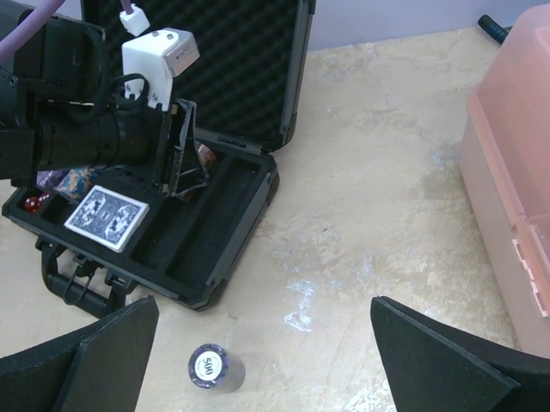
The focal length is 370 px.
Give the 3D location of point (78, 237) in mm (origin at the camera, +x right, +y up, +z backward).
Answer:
(-243, -39, -455)

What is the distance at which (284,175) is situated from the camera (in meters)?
0.525

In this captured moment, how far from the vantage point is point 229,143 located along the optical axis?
50.0 cm

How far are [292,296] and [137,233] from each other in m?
0.201

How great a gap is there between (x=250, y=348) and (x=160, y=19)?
421mm

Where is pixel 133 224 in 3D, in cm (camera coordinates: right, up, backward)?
(-17.1, -2.2, -44.7)

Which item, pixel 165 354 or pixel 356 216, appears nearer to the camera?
pixel 165 354

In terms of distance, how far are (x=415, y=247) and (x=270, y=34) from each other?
302 millimetres

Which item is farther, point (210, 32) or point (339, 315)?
point (210, 32)

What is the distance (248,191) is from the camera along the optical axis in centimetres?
45.7

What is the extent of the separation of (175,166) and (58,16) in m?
0.161

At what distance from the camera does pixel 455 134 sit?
0.517 meters

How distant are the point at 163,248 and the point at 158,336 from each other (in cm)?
10.3

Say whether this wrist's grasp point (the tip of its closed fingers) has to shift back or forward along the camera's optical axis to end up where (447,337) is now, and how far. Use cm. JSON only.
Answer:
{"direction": "back", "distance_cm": 5.3}

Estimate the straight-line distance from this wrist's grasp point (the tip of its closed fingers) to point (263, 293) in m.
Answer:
0.305

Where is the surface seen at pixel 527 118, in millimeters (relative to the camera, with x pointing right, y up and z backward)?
(218, 75, -323)

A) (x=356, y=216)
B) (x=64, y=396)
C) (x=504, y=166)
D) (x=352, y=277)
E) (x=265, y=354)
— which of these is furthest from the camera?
(x=356, y=216)

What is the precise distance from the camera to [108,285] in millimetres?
431

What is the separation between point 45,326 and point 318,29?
598 millimetres

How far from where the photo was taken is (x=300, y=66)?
1.463 ft

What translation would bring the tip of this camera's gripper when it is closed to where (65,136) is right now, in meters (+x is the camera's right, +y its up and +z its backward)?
(-0.158, 0.091, -0.140)

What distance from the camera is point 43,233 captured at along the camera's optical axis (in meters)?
0.467

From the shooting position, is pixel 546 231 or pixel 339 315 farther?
pixel 339 315

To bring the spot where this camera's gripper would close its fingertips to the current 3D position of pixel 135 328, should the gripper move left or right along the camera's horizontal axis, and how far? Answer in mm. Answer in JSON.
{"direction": "left", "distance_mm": 41}

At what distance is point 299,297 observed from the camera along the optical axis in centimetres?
43.5

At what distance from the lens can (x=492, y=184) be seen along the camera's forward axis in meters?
0.370

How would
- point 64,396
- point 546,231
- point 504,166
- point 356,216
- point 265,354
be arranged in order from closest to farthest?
point 64,396
point 546,231
point 504,166
point 265,354
point 356,216
